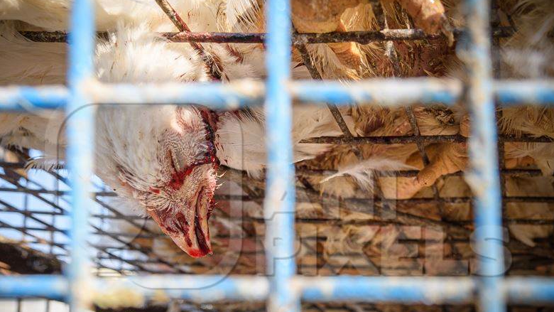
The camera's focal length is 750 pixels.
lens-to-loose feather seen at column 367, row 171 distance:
16 inches
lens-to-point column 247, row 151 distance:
15 inches
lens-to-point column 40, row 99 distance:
8 inches
